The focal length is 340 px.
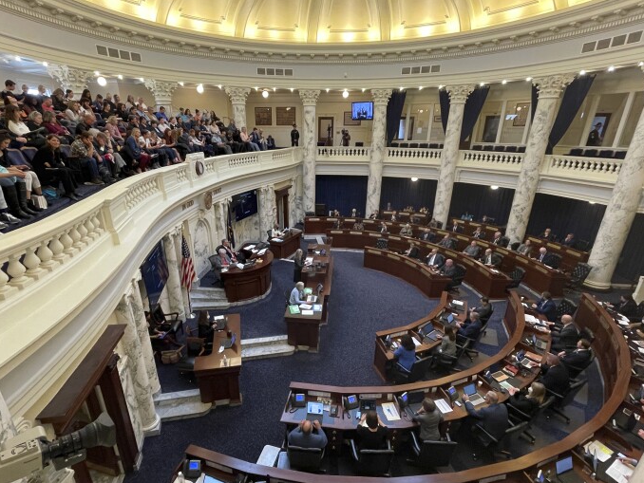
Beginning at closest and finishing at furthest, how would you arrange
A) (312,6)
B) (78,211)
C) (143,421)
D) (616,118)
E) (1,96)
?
(78,211) < (143,421) < (1,96) < (616,118) < (312,6)

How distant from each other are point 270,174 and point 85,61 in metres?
7.27

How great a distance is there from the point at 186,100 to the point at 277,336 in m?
13.9

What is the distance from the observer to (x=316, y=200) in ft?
64.3

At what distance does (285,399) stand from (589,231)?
43.6 ft

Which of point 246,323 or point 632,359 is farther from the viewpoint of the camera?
point 246,323

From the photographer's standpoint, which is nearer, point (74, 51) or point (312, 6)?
point (74, 51)

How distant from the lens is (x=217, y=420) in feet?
20.7

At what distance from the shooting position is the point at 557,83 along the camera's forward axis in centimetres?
1270

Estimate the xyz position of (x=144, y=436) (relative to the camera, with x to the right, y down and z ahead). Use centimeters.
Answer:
(-319, 353, 581)

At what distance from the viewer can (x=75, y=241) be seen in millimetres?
3909

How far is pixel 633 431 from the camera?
507 centimetres

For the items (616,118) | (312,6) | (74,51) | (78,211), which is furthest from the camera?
(312,6)

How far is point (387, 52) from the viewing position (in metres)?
15.8

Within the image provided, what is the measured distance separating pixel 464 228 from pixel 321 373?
1138 centimetres

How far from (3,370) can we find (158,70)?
1425 cm

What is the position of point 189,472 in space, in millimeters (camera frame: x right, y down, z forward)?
(-1759, 3061, 4261)

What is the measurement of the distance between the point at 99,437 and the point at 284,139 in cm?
1993

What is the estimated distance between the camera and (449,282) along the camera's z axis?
11.1 m

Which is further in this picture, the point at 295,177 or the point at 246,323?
the point at 295,177

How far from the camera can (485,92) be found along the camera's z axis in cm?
1512

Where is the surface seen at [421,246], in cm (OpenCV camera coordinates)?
(389, 24, 1380)

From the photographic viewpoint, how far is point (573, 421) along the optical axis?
6.45m
